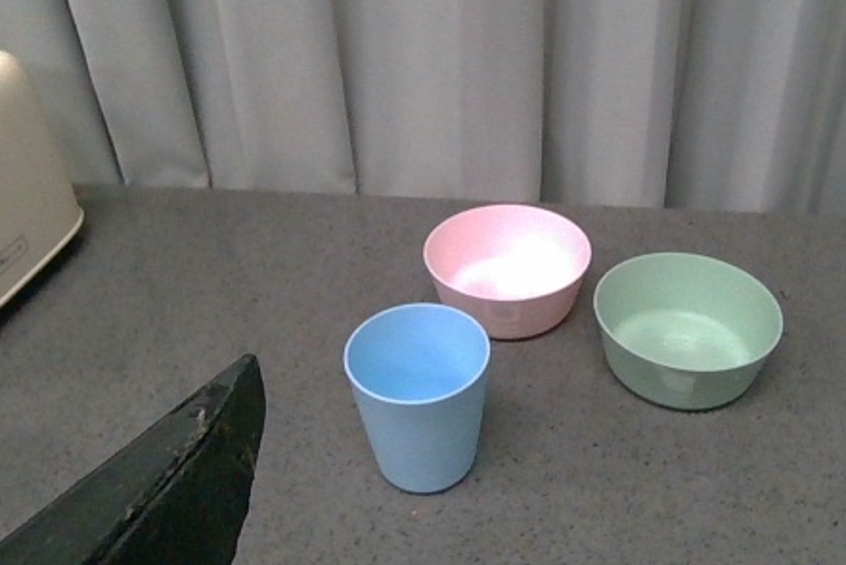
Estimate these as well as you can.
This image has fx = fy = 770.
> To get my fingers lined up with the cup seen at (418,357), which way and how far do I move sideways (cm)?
5.6 to the left
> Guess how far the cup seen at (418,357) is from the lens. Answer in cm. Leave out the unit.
45.0
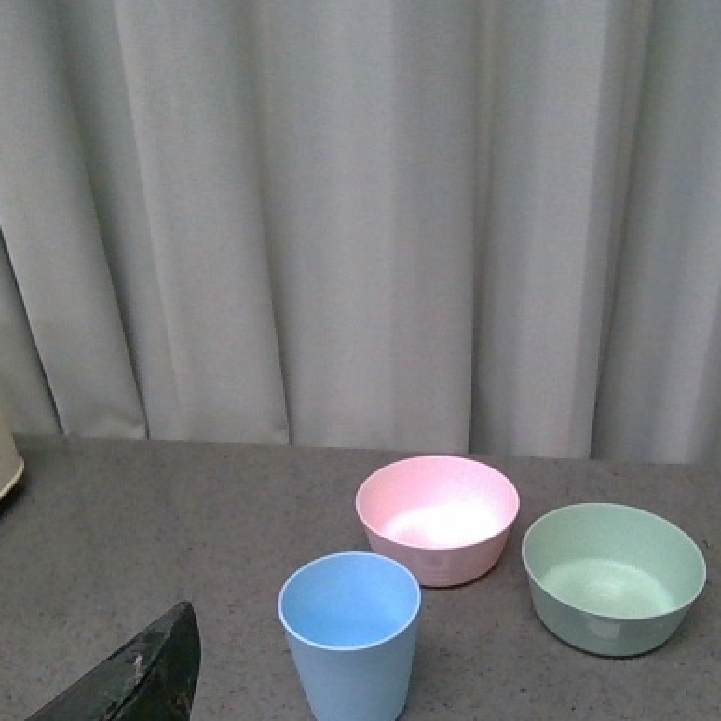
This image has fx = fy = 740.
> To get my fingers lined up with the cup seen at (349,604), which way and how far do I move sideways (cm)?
5.6 to the left
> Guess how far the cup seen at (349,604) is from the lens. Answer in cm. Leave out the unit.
44.8
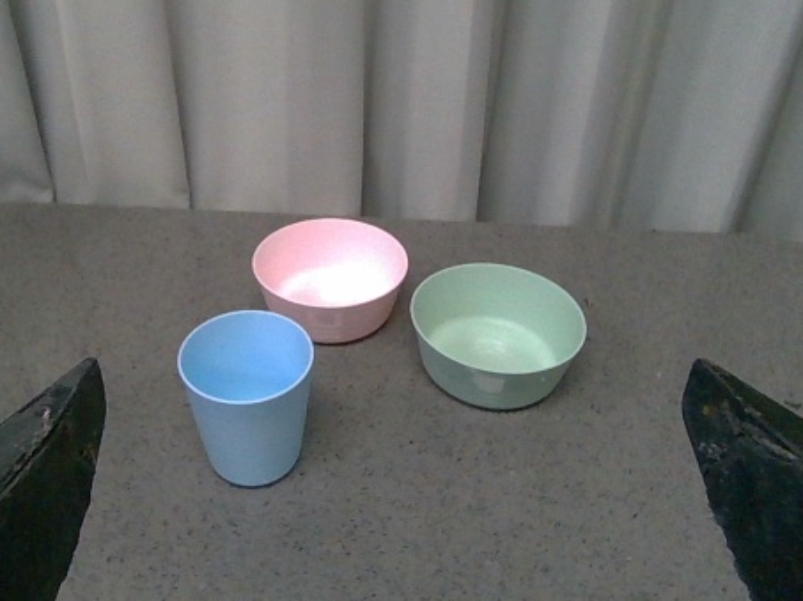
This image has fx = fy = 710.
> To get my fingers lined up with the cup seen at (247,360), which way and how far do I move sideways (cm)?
5.6 to the left
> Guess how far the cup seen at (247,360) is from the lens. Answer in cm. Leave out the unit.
44.6
